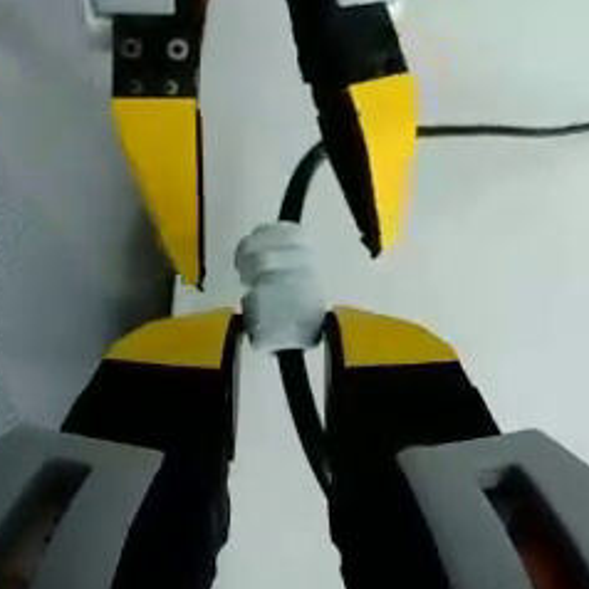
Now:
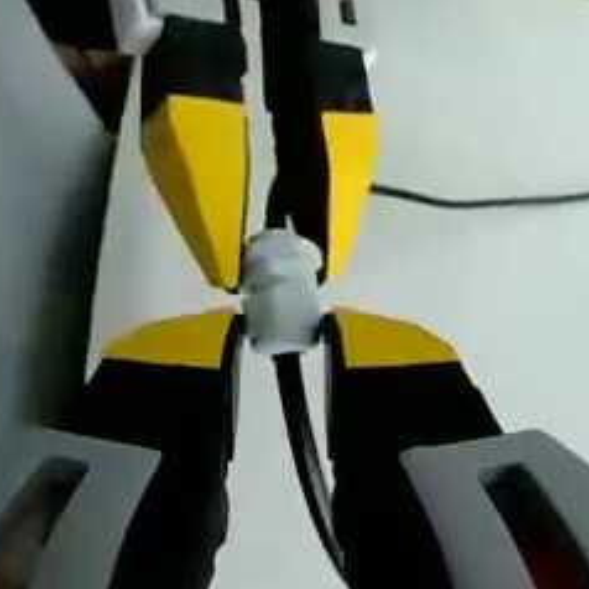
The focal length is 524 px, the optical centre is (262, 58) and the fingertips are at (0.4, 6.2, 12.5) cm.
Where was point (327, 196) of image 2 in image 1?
[368, 166]
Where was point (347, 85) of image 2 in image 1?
[374, 48]
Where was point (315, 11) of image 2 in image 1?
out of view
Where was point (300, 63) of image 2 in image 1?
[321, 30]
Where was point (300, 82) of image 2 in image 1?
[325, 50]
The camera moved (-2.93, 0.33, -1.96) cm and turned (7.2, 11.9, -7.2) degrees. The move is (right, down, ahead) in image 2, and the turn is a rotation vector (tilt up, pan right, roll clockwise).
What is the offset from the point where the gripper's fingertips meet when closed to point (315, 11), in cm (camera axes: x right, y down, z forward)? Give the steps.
Match in image 1: out of view, so can't triangulate
Depth ≈ 15.5 cm
Right of the camera = (x - centre x) * depth / focal length = (315 - 262) * 15.5 / 524 = 1.6 cm
Down from the camera = (y - centre y) * depth / focal length = (11 - 58) * 15.5 / 524 = -1.4 cm
Offset = (right, down, depth) - fingertips = (1.6, -1.4, 15.5) - (0.4, 6.2, 12.5) = (1.2, -7.6, 3.0) cm
Is that point where the fingertips would close? no
